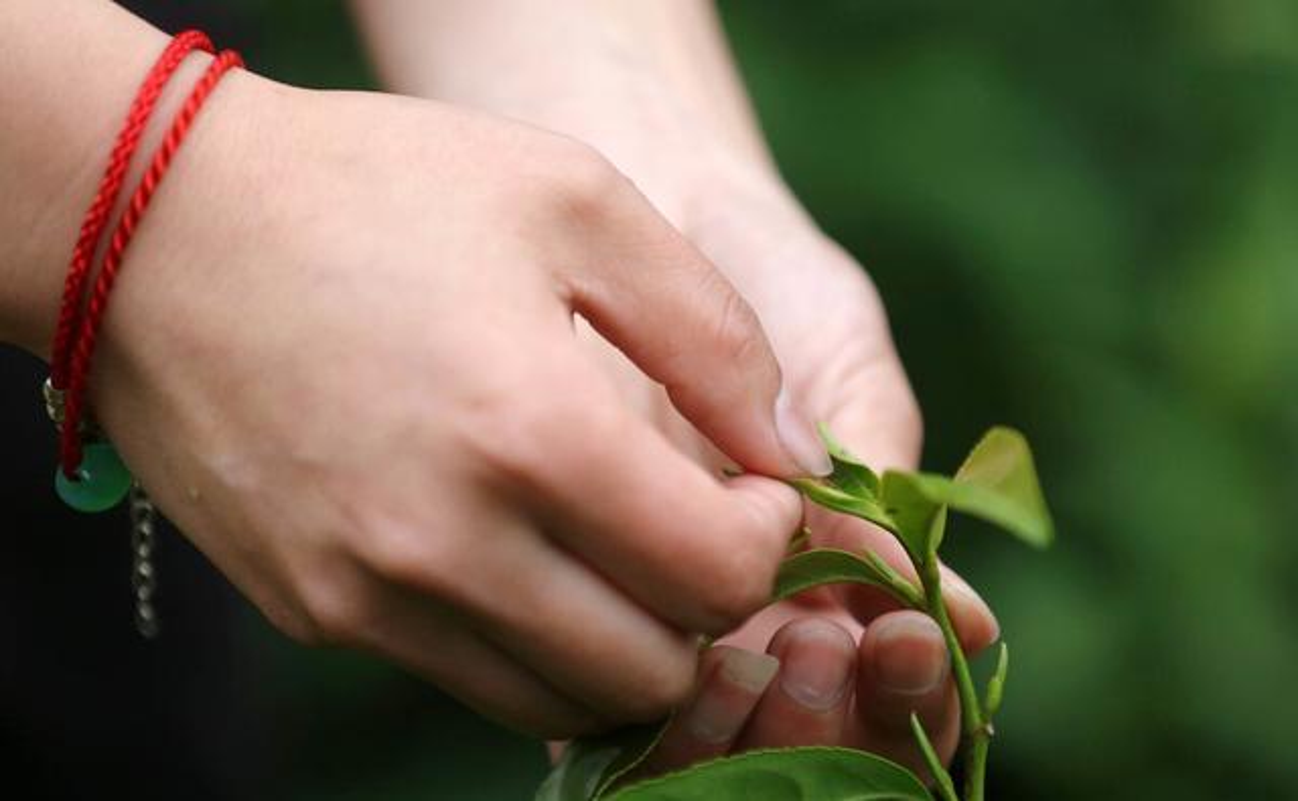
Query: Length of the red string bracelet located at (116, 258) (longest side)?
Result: 2.8 inches end to end.
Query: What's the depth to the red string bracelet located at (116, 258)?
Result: About 19.1 inches from the camera.
